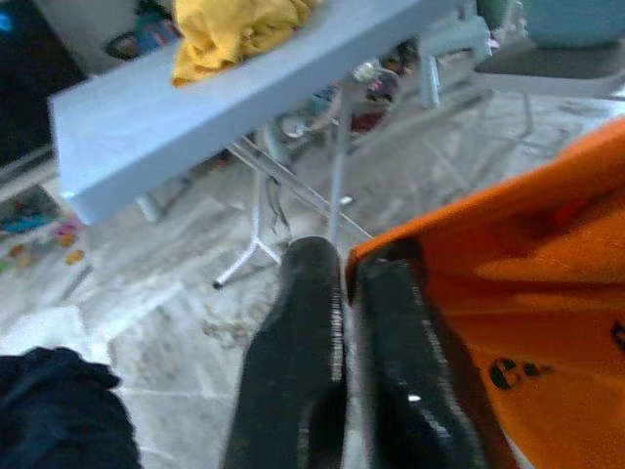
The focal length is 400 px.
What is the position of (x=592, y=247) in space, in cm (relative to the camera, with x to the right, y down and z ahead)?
(5.9, 0.3, 8.6)

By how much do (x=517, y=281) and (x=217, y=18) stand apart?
615mm

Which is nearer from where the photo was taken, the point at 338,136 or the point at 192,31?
the point at 192,31

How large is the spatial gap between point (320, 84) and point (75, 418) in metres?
0.467

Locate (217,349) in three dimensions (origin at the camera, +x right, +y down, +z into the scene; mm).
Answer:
(-290, 334, 1154)

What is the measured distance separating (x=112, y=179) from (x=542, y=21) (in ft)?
3.742

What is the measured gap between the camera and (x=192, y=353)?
1.169 meters

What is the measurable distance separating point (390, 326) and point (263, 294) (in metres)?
1.232

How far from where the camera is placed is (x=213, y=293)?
1.346m

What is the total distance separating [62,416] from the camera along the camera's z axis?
1.240 feet

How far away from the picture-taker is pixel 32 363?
0.420 metres

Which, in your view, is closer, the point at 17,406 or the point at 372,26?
the point at 17,406

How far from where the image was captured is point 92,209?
0.442 metres

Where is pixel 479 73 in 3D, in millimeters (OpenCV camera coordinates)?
(439, -436, 1077)

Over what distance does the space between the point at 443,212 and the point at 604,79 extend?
3.381ft

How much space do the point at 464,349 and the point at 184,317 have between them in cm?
134.5

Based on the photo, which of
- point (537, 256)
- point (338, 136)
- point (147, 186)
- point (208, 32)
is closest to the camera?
point (537, 256)

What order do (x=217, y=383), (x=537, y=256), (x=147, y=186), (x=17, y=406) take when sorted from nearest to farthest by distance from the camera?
(x=537, y=256), (x=17, y=406), (x=147, y=186), (x=217, y=383)

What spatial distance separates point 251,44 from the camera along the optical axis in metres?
0.611

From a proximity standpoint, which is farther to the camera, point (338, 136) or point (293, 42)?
point (338, 136)

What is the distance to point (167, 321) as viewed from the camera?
1.310m

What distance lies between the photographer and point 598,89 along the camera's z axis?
875 mm

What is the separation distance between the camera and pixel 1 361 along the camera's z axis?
418 millimetres
